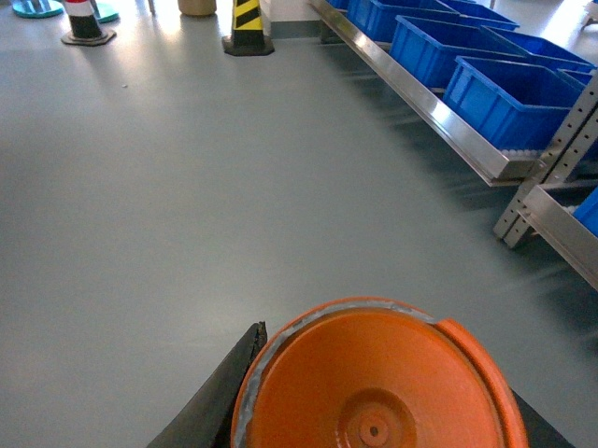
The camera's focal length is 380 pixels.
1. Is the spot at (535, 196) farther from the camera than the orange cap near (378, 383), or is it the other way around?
the spot at (535, 196)
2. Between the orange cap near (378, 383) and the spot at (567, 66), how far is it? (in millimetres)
about 2295 millimetres
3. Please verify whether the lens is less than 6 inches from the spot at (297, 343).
yes
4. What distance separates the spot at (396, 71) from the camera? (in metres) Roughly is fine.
about 1.68 metres
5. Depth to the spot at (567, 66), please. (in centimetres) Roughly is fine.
about 180 centimetres
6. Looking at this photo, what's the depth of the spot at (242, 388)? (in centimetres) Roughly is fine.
about 7 centimetres
